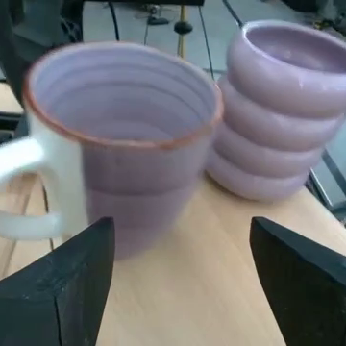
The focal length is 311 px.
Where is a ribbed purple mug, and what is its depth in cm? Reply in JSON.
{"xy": [289, 96], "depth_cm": 17.3}
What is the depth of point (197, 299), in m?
0.178
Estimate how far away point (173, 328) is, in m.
0.165
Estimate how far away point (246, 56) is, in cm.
18.0
